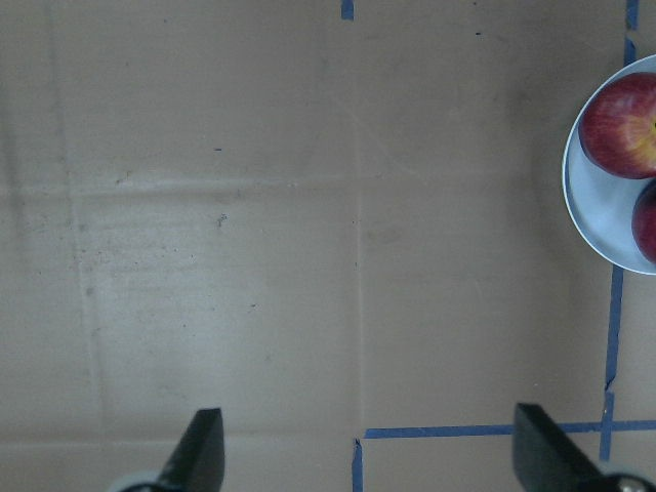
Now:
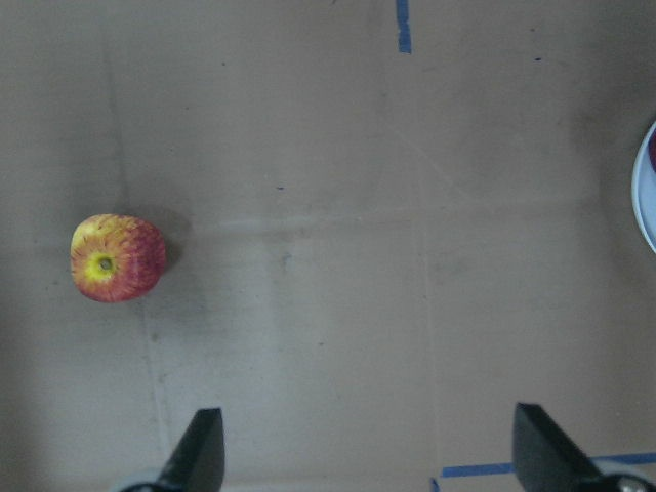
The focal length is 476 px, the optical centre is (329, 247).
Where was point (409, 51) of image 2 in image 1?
[351, 18]
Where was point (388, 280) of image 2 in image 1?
[322, 246]
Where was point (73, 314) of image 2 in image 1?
[8, 264]
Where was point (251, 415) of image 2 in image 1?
[183, 372]
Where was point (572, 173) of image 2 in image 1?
[505, 149]
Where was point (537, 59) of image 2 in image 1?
[478, 34]
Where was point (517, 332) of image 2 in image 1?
[444, 303]
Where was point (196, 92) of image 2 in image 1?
[135, 48]
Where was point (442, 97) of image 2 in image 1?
[381, 67]
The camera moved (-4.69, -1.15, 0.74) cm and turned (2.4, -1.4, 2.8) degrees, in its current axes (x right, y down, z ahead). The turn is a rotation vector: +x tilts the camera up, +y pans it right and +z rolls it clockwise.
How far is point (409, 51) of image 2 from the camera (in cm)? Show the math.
Match in image 1: (351, 18)
Lens distortion: small
With the camera's turn undone = (351, 18) rotated by (-2.4, 1.4, -2.8) degrees = (352, 41)
Shift in x = 352 - 409 = -57 px
Pixels from centre = 352 - 329 = 23 px
Depth = (focal length * move right - pixels from centre * move ahead) / shift = (476 * (-4.69) - 23 * 0.74) / (-57) = (-2232.44 - 17.02) / (-57) = -2249.46 / (-57) = 39.5 cm
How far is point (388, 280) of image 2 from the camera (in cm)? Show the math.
Match in image 1: (322, 246)
Lens distortion: small
With the camera's turn undone = (322, 246) rotated by (-2.4, 1.4, -2.8) degrees = (334, 266)
Shift in x = 334 - 388 = -54 px
Pixels from centre = 334 - 329 = 5 px
Depth = (focal length * move right - pixels from centre * move ahead) / shift = (476 * (-4.69) - 5 * 0.74) / (-54) = (-2232.44 - 3.7) / (-54) = -2236.14 / (-54) = 41.4 cm
